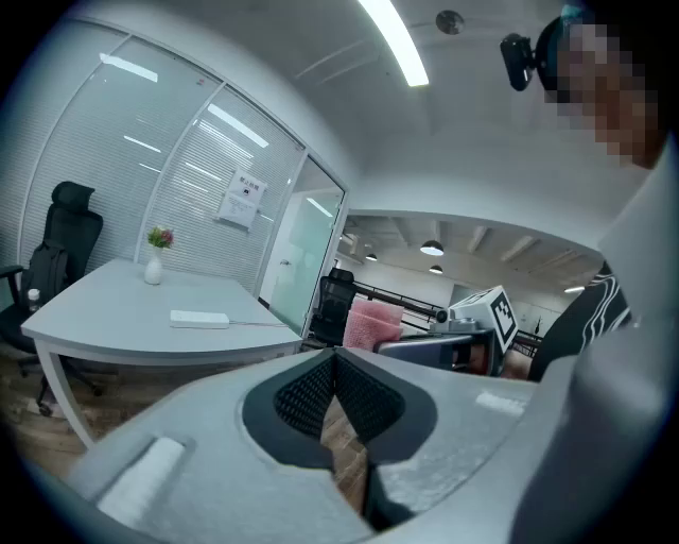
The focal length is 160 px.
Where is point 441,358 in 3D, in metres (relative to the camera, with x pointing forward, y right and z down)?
(0.133, 0.103, 0.087)

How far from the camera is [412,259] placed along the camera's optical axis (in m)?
5.08

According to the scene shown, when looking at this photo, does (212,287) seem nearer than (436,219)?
Yes

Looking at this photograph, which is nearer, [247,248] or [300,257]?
[247,248]

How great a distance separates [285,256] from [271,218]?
0.76 m

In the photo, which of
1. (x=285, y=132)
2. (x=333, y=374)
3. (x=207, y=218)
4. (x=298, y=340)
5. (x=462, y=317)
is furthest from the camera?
(x=285, y=132)

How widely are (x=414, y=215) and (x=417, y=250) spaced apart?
3204 millimetres

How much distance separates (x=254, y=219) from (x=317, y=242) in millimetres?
1232

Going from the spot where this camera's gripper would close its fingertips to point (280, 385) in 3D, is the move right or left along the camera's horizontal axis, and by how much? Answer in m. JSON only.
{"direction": "left", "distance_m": 0.033}

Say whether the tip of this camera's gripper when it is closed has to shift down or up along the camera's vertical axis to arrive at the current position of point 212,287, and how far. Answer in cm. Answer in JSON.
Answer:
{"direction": "down", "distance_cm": 6.6}

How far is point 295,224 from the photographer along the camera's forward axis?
7.763 ft

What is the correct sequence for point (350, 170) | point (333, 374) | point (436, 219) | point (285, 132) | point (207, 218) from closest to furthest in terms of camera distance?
point (333, 374) < point (207, 218) < point (285, 132) < point (436, 219) < point (350, 170)

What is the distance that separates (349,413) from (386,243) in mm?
5669

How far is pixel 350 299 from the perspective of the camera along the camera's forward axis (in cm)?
230.3

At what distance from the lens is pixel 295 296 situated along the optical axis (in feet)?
8.40

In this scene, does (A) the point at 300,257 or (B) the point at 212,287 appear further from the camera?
(A) the point at 300,257

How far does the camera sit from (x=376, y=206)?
2.52 m

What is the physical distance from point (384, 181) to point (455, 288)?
397.0 centimetres

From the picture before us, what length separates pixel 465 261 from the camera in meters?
4.29

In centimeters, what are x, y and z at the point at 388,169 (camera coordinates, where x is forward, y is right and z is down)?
(254.3, 90.7, -184.0)

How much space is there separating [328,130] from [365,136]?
1251 millimetres

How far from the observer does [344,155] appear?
2.46m

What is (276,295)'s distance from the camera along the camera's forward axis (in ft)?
8.38

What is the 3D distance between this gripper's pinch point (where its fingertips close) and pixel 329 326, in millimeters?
2158

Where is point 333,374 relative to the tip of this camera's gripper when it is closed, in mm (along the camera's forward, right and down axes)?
(-13, -11, 16)

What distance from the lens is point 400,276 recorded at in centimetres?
512.1

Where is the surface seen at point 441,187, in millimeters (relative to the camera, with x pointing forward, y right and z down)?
(1986, 1536, -1248)
